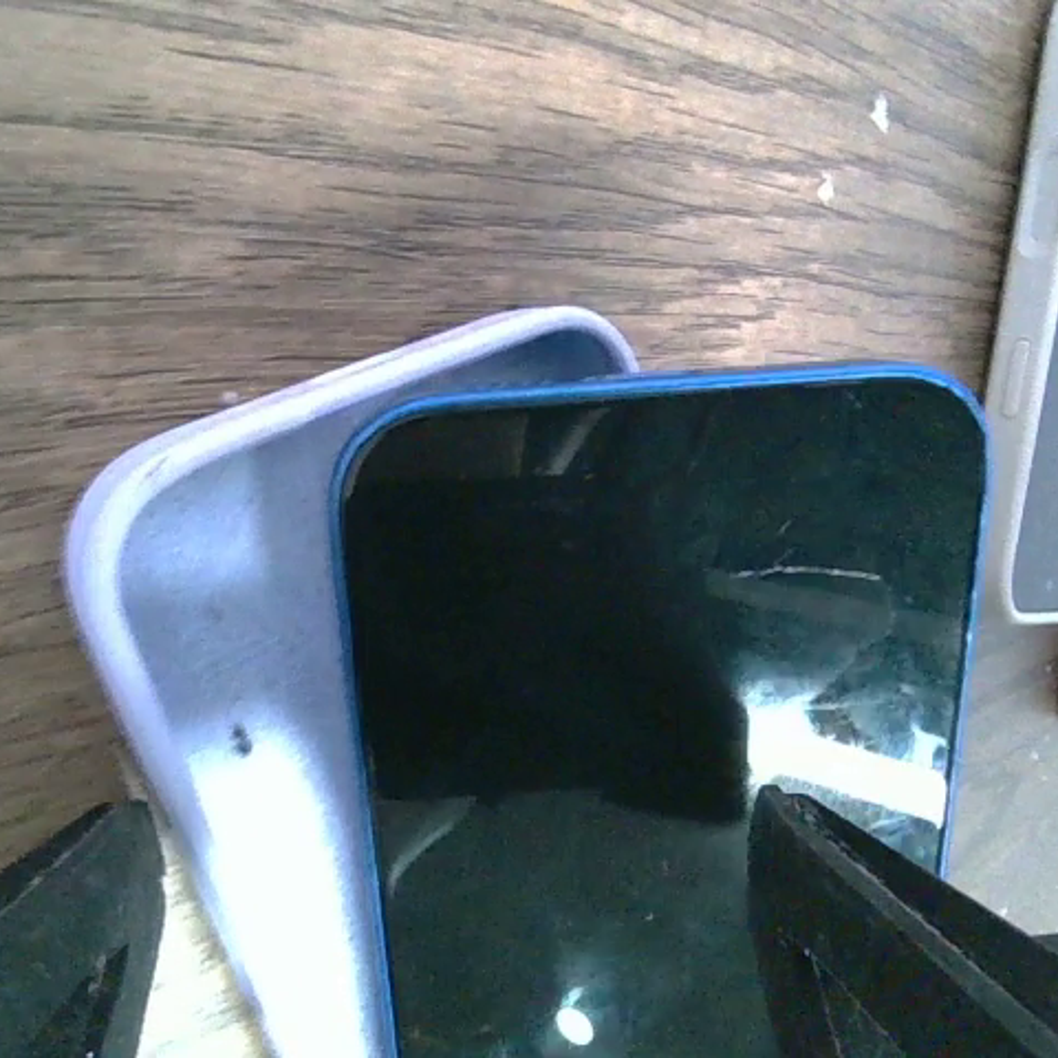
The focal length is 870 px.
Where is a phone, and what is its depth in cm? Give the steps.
Pixel: (646, 607)
Edge pixels: (355, 711), (957, 711)
Size in the image = 957 - 355 = 602 px
Actual size ≈ 7.1 cm
Distance = focal length * actual size / size in the image = 870 * 7.1 / 602 = 10.3 cm
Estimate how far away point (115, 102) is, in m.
0.09
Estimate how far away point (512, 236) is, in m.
0.12
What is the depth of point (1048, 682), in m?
0.26
